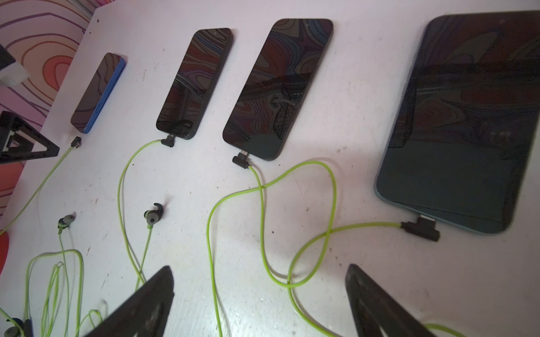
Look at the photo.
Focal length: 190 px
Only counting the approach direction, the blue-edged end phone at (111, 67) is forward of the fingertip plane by 32.7 cm.
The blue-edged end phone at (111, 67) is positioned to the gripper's left.
